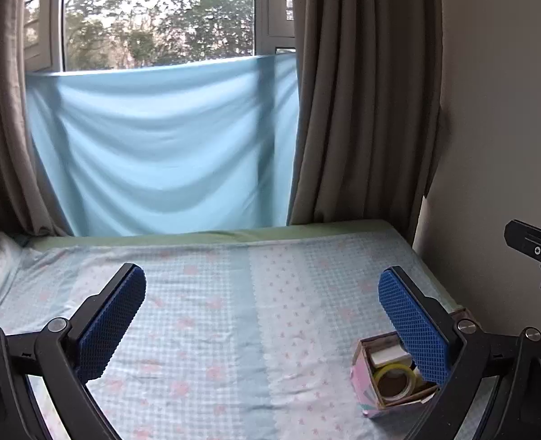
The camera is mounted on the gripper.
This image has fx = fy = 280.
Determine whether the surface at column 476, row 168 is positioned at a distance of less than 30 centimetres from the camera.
Nope
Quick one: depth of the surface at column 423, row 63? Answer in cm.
78 centimetres from the camera.
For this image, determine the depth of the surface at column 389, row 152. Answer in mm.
About 1007 millimetres from the camera.
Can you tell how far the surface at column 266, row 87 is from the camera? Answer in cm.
Its depth is about 99 centimetres.
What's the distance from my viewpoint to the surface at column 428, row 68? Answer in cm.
Approximately 78 centimetres.
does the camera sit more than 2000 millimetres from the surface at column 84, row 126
Nope
